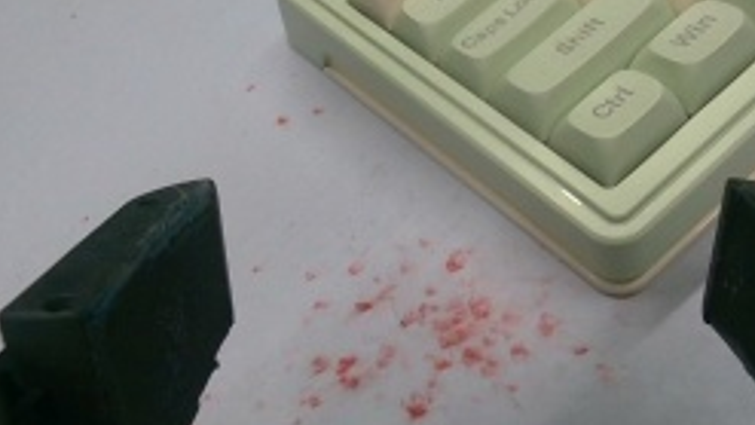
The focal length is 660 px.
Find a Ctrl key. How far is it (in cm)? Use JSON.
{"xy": [625, 117], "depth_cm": 12.8}
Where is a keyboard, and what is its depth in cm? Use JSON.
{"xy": [606, 44], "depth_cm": 13.8}
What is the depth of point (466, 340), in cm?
14.7
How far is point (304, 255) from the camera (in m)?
0.174
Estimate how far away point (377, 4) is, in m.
0.167
